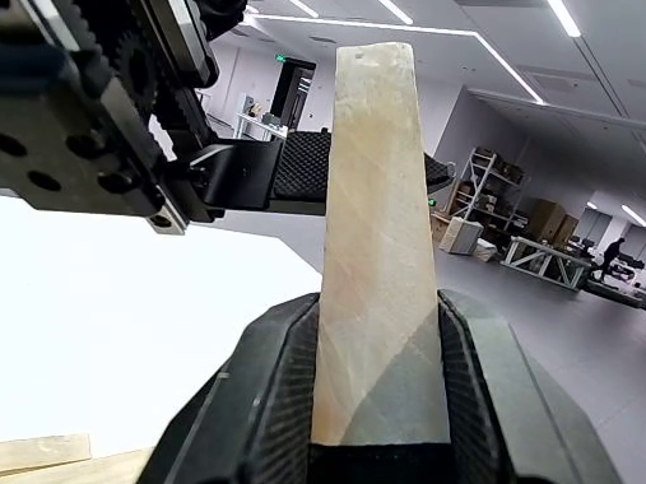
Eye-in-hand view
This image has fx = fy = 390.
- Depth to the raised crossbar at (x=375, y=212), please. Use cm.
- Somewhere near 10.8 cm.
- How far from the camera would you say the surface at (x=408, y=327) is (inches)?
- I'd estimate 3.5 in.
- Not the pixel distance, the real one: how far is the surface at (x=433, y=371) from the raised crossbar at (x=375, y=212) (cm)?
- It comes to 4.7 cm.
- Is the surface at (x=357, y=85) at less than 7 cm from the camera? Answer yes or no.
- no
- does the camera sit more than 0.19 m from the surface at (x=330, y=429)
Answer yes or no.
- no
